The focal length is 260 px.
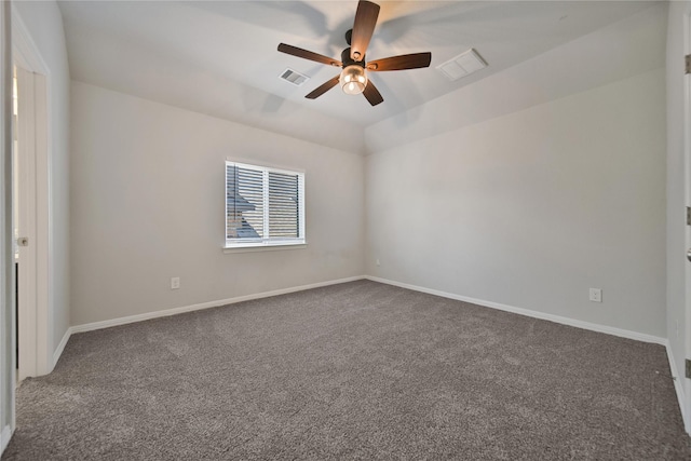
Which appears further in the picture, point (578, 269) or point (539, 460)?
point (578, 269)

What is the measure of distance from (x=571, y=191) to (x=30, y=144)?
180 inches

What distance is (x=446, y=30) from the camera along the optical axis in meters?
2.27

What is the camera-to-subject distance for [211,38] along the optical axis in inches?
93.5

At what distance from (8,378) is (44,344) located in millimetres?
736

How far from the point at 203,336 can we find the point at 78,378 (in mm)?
847

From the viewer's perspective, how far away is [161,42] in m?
2.43

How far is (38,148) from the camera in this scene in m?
1.78

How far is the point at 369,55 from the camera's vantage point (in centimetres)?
260

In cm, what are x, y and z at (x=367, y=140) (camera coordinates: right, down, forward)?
(40, -160, 471)

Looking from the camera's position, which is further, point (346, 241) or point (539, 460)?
point (346, 241)

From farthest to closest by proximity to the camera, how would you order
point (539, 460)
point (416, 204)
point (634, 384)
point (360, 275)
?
point (360, 275), point (416, 204), point (634, 384), point (539, 460)

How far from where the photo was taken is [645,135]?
7.79 feet

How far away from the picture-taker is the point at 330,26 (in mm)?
2232

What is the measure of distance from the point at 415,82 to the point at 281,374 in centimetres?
327

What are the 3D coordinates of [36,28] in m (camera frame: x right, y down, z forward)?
(-1.88, -1.23, 1.61)

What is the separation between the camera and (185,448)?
1.23 metres

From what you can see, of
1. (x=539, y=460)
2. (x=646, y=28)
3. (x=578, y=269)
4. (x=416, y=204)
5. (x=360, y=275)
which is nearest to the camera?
(x=539, y=460)

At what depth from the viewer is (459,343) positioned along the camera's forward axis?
92.1 inches

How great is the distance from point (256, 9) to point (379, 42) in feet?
3.50

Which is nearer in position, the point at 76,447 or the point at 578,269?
the point at 76,447

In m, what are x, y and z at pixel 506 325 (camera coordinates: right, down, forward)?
(1.68, 0.99, 2.75)

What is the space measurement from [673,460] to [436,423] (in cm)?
100
